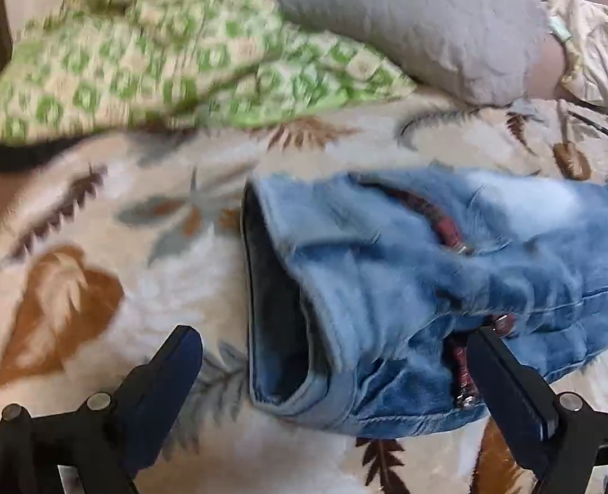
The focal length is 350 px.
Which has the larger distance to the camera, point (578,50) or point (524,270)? point (578,50)
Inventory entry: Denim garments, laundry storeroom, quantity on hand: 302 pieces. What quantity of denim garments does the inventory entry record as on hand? 302 pieces
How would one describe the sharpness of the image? The image is somewhat soft and slightly blurred.
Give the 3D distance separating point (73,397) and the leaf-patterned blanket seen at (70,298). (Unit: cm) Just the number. 7.8
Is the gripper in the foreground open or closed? Open
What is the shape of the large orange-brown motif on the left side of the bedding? Heart-like leaf shape
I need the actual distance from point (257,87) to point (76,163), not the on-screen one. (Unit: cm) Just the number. 26.7
